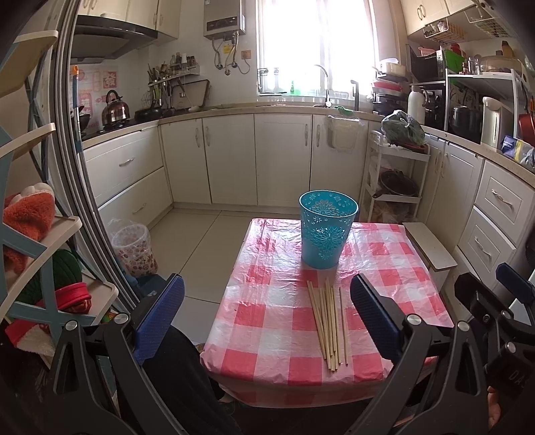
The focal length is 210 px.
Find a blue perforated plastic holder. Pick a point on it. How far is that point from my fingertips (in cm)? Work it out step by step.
Where the fingertips would meet: pixel (265, 271), depth ~ 13.1 cm
Blue perforated plastic holder: pixel (326, 229), depth ~ 41.3 cm
Ahead = object depth - fingertip depth = 41.3 - 13.1 = 28.2 cm
Right of the fingertips ~ 12.5 cm
Down from the fingertips ~ -0.9 cm
Total distance = sqrt(ahead**2 + right**2 + down**2) = sqrt(28.2**2 + 12.5**2 + (-0.9)**2) = 30.9 cm
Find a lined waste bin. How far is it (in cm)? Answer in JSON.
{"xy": [134, 248], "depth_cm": 85.6}
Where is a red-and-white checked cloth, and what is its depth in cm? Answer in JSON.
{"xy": [268, 311], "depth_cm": 37.9}
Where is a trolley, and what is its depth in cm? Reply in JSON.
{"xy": [397, 198], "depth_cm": 104.3}
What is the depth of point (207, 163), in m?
1.414
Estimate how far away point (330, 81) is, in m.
1.476
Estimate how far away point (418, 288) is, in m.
0.379
